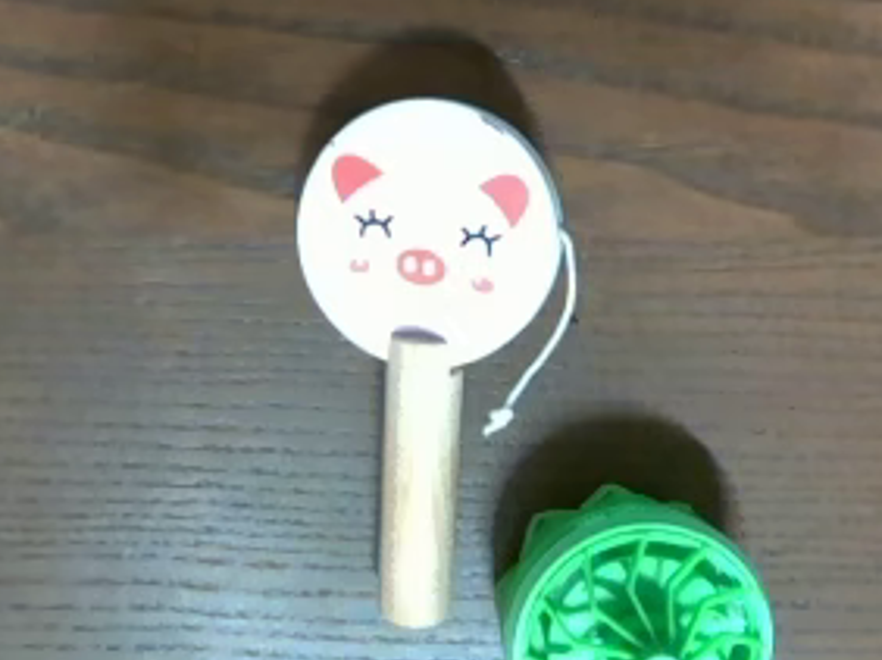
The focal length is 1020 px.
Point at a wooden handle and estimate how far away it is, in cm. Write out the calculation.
Location: (426, 383)
Endpoints: (413, 627), (425, 336)
Apparent size = sqrt((425 - 413)^2 + (627 - 336)^2) = 291 px
Actual size: about 5.9 cm
Depth = focal length * actual size / apparent size = 1020 * 5.9 / 291 = 20.7 cm
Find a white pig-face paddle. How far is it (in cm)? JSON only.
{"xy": [433, 242], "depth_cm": 18.8}
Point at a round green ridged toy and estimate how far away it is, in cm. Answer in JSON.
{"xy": [633, 605], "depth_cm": 19.0}
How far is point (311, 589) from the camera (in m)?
0.216
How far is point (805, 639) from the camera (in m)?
0.220
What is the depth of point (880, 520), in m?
0.217
